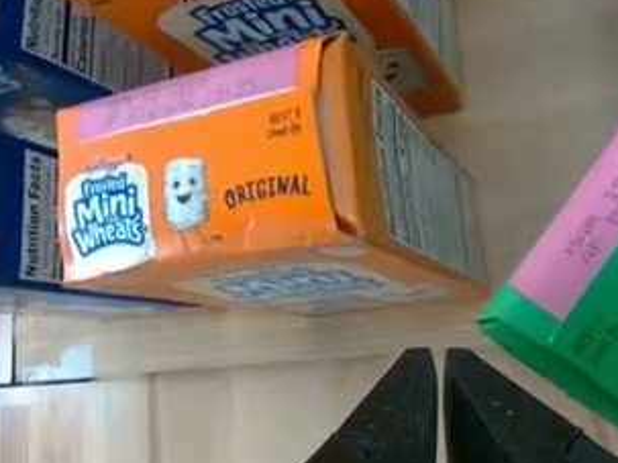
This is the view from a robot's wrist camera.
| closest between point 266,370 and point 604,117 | point 604,117 |
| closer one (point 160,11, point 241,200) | point 241,200 |
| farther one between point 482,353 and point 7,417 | point 7,417 |
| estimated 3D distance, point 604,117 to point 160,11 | 0.144 m |
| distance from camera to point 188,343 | 0.277 m |
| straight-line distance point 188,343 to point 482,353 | 0.122 m |
